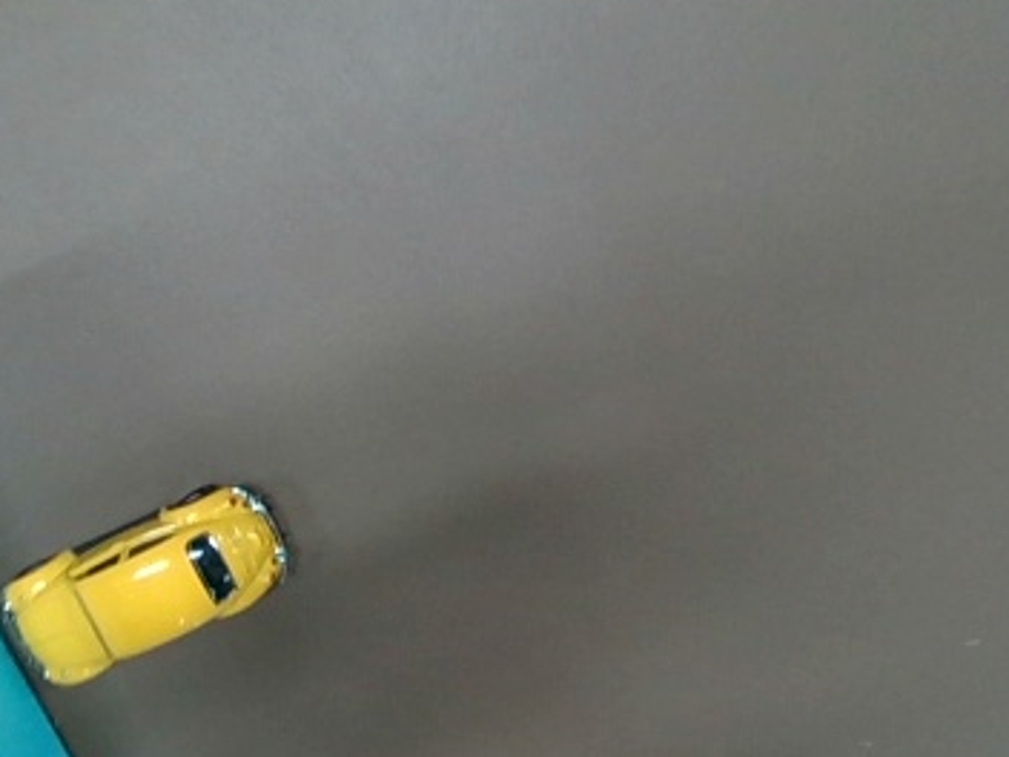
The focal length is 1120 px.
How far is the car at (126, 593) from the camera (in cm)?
40.7
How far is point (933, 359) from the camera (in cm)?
40.9
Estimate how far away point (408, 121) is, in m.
0.397
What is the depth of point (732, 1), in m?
0.385
